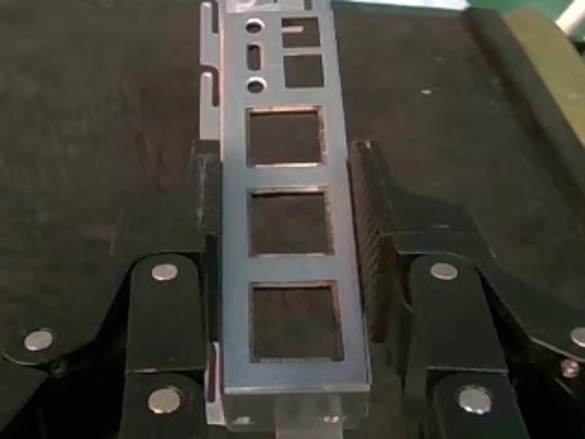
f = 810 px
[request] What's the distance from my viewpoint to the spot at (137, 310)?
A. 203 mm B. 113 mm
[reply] B
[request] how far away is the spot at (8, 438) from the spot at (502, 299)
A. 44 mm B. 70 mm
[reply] B
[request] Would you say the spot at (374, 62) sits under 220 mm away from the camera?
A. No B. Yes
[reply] A
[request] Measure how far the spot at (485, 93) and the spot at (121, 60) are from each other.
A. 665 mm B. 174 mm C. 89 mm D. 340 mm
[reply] B
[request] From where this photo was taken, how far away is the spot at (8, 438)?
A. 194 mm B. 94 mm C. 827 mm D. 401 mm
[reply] B
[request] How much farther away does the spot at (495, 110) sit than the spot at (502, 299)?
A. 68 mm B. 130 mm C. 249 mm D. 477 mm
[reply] C
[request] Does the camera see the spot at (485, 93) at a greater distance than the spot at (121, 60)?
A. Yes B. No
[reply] A
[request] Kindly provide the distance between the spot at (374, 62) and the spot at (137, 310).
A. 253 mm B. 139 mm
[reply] A
